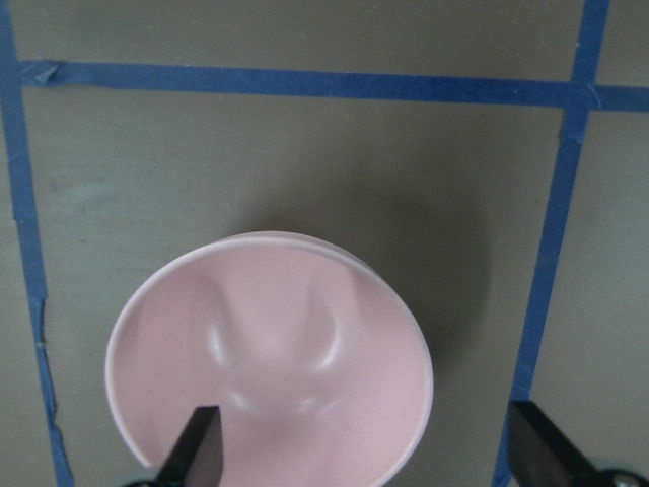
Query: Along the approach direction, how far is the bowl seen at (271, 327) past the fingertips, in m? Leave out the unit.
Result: 0.061
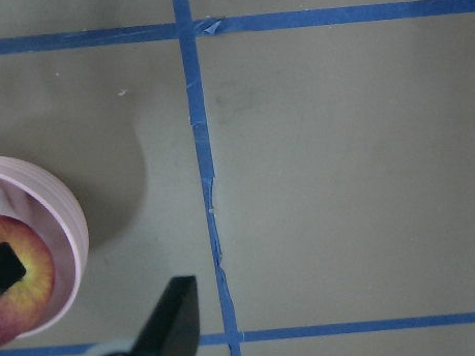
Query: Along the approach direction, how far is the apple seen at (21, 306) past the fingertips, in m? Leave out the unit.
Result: 0.098
